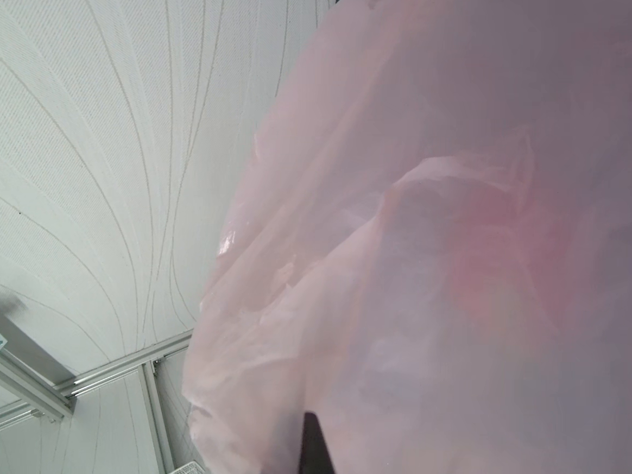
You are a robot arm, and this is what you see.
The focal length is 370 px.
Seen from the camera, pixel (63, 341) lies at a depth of 687 millimetres.
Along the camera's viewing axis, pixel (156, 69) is 412 millimetres out.
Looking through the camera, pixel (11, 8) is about 304 millimetres away.
